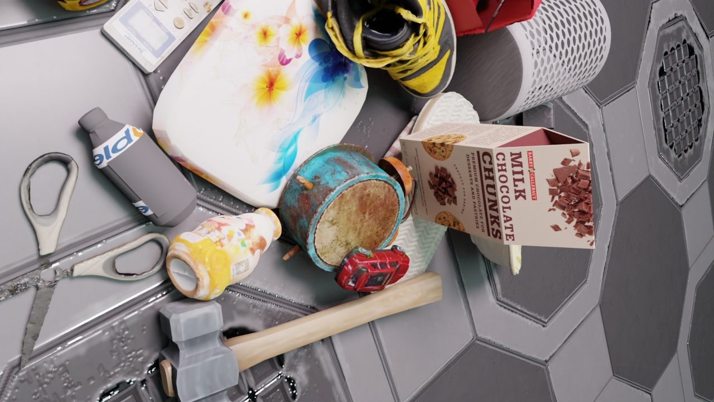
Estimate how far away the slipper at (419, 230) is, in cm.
62.6
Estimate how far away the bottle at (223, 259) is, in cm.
46.6
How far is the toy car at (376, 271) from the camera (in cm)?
51.9
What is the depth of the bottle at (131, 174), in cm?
42.1
